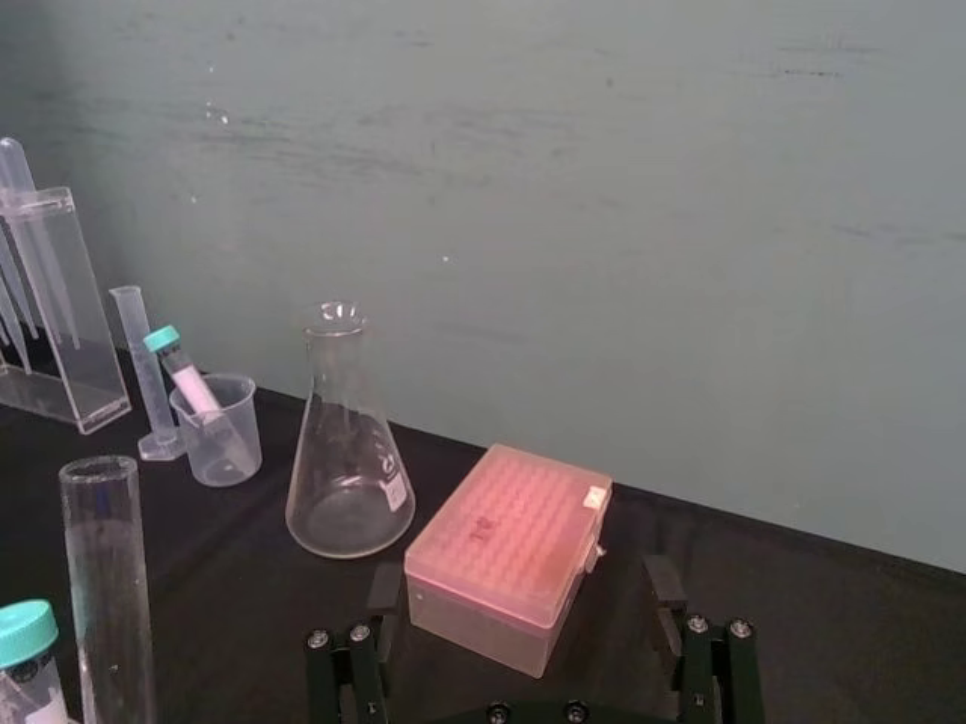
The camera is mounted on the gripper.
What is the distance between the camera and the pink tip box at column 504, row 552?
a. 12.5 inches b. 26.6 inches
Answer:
a.
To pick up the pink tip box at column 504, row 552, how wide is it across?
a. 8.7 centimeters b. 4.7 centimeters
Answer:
a.
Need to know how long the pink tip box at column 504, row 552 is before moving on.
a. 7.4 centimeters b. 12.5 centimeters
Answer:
b.
